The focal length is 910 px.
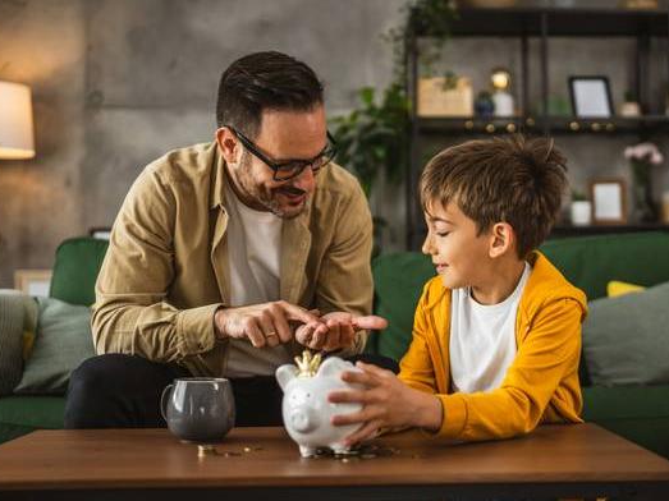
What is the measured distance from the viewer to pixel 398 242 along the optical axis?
4689 mm

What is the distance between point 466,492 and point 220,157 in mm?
1122

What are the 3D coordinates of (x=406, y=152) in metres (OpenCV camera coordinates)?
(0.36, -0.49, 4.56)

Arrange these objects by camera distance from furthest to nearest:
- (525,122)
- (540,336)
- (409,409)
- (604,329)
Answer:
1. (525,122)
2. (604,329)
3. (540,336)
4. (409,409)

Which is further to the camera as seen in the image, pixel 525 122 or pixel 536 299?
pixel 525 122

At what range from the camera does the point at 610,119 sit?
4.43m

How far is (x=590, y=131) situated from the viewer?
475 cm

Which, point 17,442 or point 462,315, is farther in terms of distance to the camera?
point 462,315

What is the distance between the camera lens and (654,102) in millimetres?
4771

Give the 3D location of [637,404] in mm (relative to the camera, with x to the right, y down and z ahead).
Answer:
(803, 409, 2384)

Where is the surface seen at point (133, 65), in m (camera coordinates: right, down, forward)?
(-1.01, -0.93, 4.67)

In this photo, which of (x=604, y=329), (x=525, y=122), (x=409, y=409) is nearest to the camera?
(x=409, y=409)

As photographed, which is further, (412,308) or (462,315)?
(412,308)

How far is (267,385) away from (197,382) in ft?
2.05

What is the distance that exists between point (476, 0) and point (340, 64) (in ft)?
2.49

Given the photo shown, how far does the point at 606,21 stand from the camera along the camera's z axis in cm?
454

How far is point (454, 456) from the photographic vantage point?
116 cm

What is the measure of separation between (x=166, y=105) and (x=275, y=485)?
152 inches

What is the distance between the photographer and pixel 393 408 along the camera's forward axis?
3.87ft

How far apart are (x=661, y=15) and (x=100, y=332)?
369 cm

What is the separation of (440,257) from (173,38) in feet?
11.2

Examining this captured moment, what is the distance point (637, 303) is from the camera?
8.74 feet

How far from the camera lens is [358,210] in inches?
81.1
